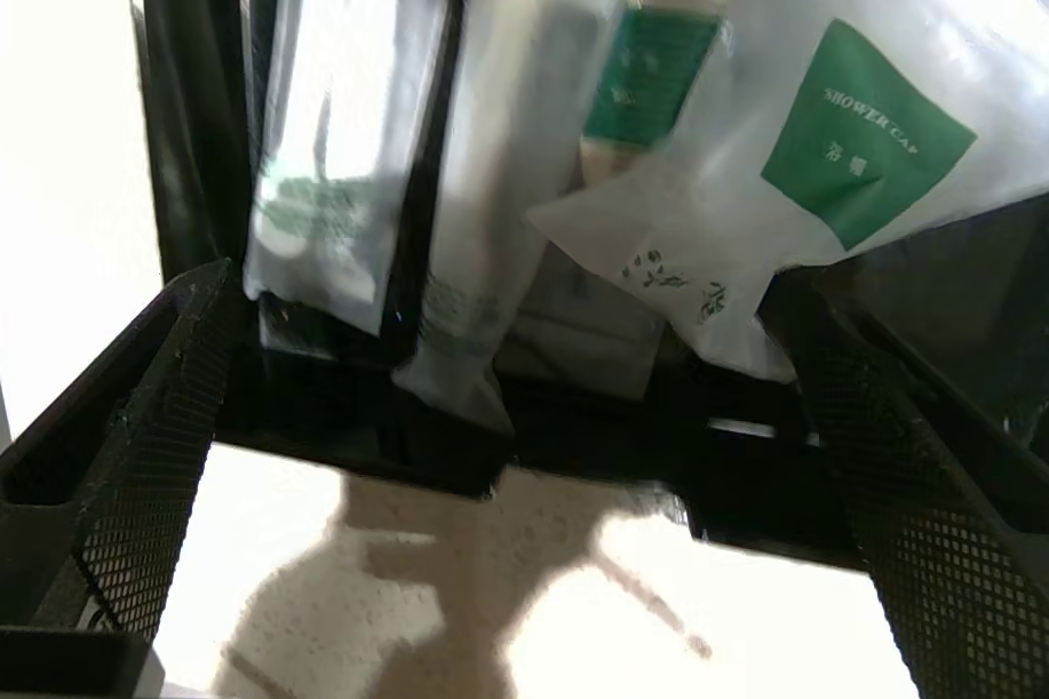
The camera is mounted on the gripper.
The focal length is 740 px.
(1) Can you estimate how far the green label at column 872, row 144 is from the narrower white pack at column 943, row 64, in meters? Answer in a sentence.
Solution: From the narrower white pack at column 943, row 64 to the green label at column 872, row 144 it is 0.015 meters.
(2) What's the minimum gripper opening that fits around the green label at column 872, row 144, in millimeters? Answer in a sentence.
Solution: The breadth of the green label at column 872, row 144 is about 28 millimeters.
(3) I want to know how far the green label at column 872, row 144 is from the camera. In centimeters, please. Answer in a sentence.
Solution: The z-distance from the camera to the green label at column 872, row 144 is 12.6 centimeters.
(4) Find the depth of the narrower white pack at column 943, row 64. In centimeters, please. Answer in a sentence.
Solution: From where the picture was taken, the narrower white pack at column 943, row 64 is about 11.9 centimeters away.
